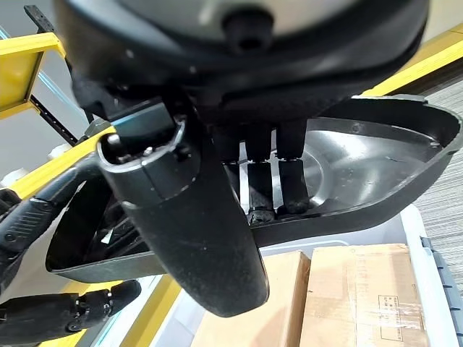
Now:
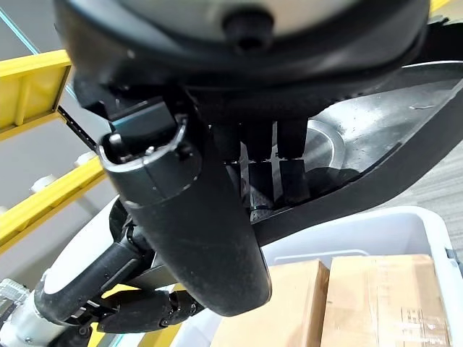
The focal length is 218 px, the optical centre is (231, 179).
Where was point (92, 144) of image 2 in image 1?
[68, 137]
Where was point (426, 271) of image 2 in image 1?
[402, 259]
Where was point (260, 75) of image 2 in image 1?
on the gripper
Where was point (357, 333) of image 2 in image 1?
[336, 321]
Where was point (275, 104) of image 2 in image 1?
on the gripper
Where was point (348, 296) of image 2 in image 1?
[328, 285]
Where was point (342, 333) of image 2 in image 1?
[322, 321]
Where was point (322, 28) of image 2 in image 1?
on the gripper
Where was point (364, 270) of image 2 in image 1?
[343, 260]
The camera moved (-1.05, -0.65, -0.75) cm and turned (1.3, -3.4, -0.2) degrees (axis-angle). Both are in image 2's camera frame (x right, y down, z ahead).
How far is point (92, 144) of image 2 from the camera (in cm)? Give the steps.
In image 1: (68, 137)
Lens distortion: small
Without the rotation = (68, 137) rotated by (-1.3, 3.4, 0.2) degrees = (88, 143)
Shift in x = 88 - 92 = -4 px, too small to triangulate
Depth ~ 103.1 cm
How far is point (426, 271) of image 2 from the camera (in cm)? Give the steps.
In image 1: (402, 259)
Lens distortion: small
Without the rotation = (402, 259) rotated by (-1.3, 3.4, 0.2) degrees = (425, 270)
Shift in x = 425 - 426 = -1 px, too small to triangulate
Depth ~ 41.6 cm
